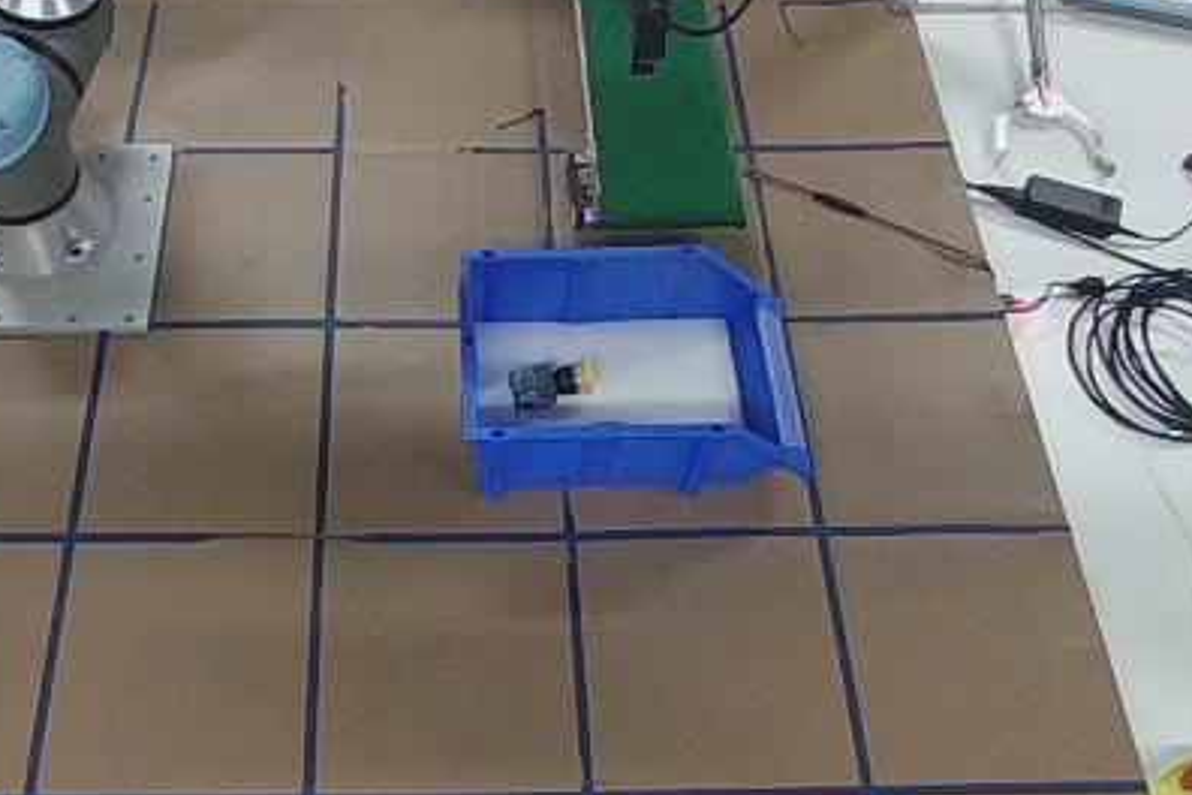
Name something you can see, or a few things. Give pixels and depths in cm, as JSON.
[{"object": "yellow mushroom push button", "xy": [534, 386], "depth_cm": 107.9}, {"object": "black power adapter", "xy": [1049, 200], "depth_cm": 132.7}, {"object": "red black wire pair", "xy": [832, 203], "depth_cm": 125.1}, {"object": "green conveyor belt", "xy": [663, 143], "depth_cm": 121.2}, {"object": "coiled black cable", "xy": [1178, 353], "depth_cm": 123.7}]
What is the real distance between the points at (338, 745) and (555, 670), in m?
0.20
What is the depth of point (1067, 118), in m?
1.40
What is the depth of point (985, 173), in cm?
136.7
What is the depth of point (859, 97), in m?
1.33
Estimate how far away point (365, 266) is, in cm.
121.8
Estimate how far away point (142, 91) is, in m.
1.34
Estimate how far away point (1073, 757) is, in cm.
95.3
